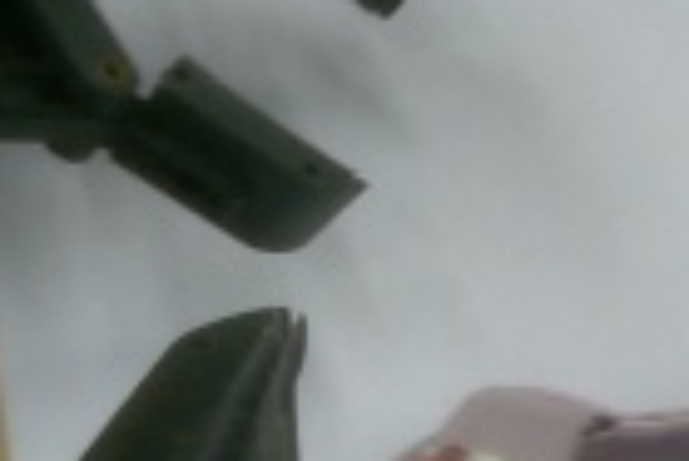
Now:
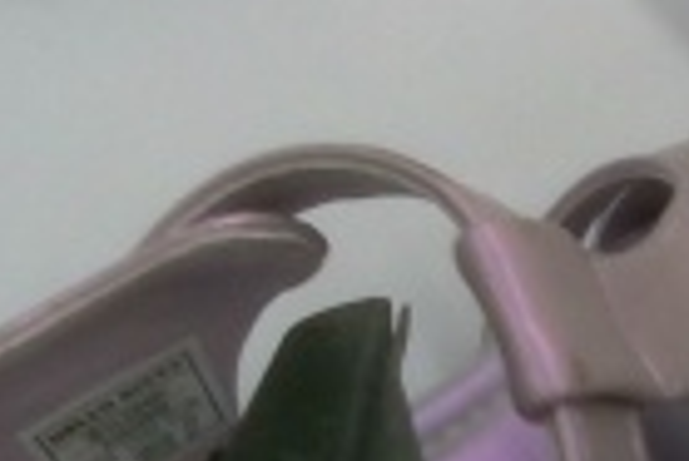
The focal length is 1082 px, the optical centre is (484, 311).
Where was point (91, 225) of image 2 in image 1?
out of view
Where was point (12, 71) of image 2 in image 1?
[438, 430]
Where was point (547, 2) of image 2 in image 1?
out of view
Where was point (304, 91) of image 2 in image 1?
out of view
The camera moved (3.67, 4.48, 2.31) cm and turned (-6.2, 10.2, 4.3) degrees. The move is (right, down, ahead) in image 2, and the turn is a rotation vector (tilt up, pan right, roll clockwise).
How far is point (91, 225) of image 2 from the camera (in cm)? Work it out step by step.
In image 1: out of view, so can't triangulate
Depth ≈ 17.3 cm
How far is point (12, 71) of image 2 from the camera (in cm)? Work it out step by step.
In image 1: (438, 430)
Lens distortion: small
Without the rotation = (438, 430) rotated by (6.2, -10.2, -4.3) degrees = (247, 324)
Disparity in y = 324 − 71 = 253 px
Pixels from centre = 324 − 311 = 13 px
Depth = (focal length × move down − pixels from centre × move ahead) / disparity = (1082 × 4.48 − 13 × 2.31) / 253 = (4847.36 − 30.03) / 253 = 4817.33 / 253 = 19.0 cm
